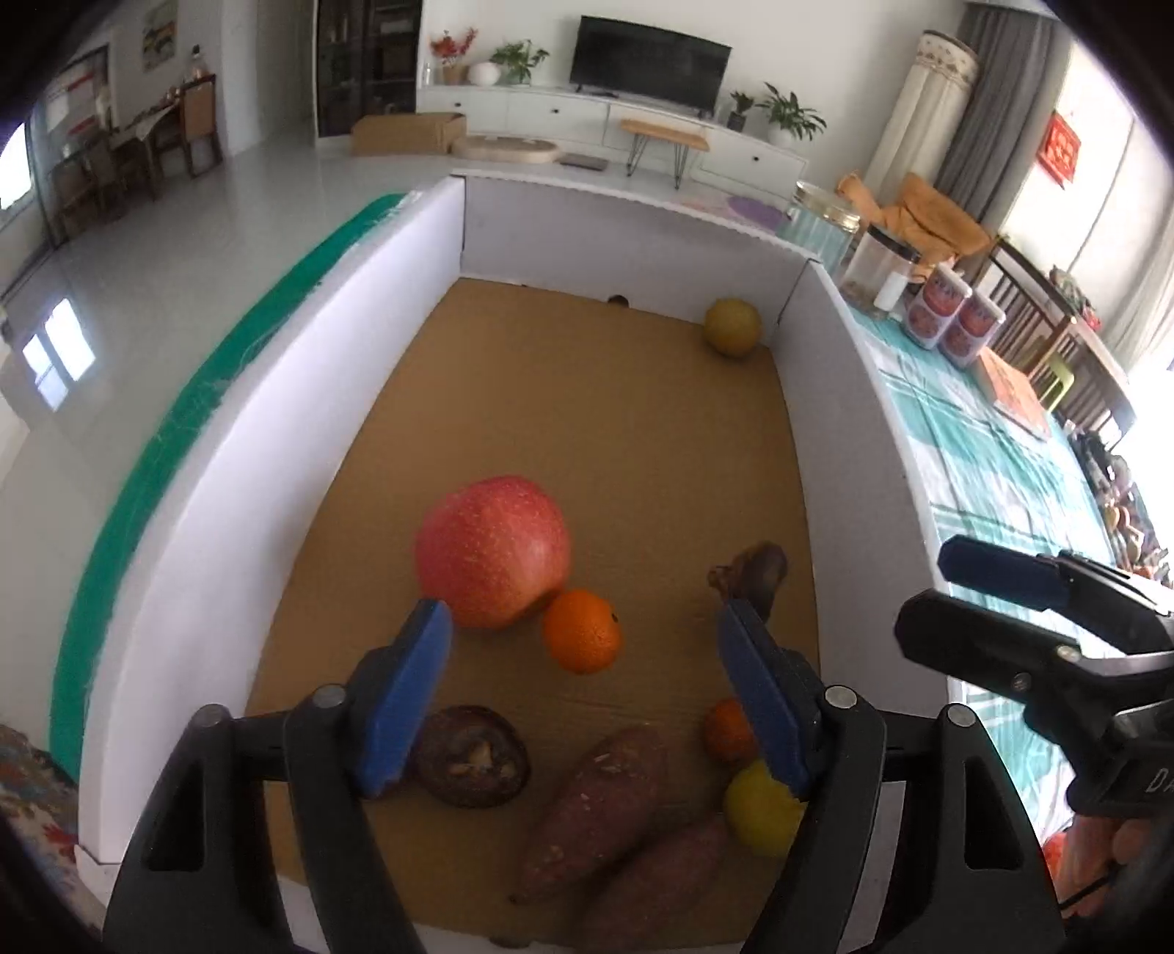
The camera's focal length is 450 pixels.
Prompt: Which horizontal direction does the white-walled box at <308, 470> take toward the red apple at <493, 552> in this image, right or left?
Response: right

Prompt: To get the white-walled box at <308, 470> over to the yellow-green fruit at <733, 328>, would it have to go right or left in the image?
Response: right

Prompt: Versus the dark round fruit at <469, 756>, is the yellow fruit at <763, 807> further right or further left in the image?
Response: right

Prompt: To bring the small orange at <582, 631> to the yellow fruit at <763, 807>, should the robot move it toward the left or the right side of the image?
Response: right

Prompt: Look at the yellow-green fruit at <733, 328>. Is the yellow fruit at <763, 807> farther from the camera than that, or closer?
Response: closer

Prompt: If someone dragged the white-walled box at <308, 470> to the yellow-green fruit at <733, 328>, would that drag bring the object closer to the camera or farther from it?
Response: farther

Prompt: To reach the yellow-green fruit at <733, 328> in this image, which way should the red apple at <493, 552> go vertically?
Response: up

